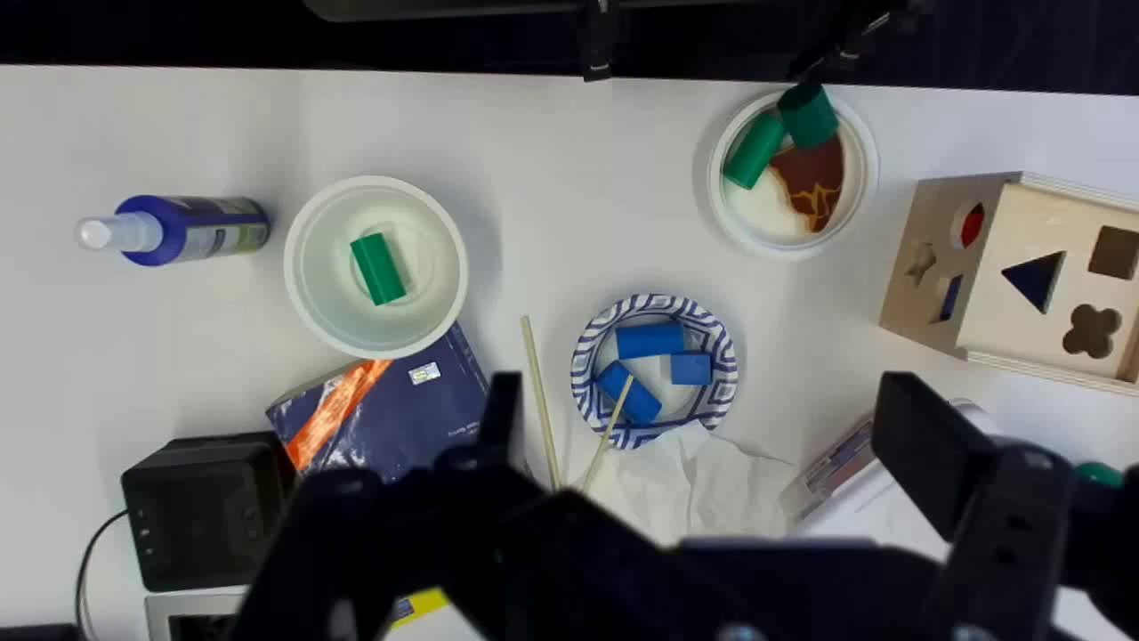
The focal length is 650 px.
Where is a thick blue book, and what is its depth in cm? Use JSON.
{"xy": [389, 410], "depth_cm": 58.2}
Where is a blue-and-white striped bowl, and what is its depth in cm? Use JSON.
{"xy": [674, 308], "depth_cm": 58.1}
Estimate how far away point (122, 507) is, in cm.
65.0
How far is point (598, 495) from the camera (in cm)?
65.3
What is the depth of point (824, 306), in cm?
62.0
